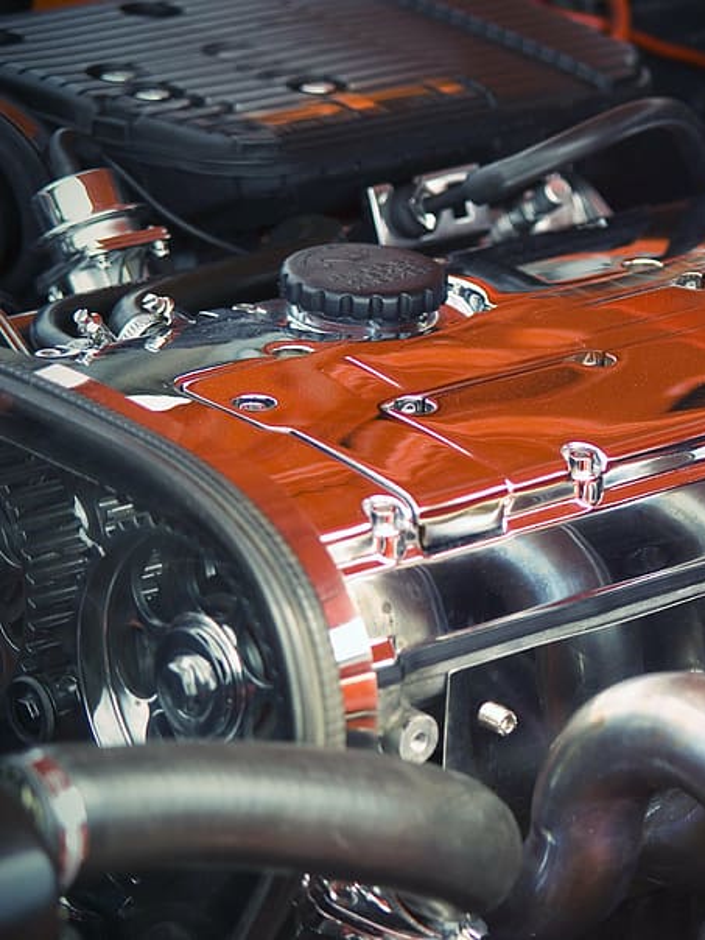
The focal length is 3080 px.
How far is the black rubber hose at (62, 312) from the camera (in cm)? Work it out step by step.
Endpoints: (32, 319), (136, 284)
True size ≈ 4.8 cm
Apparent size = √((136 - 32)² + (319 - 284)²) = 110 px
Depth = focal length × true size / apparent size = 3080 × 4.8 / 110 = 134.4 cm
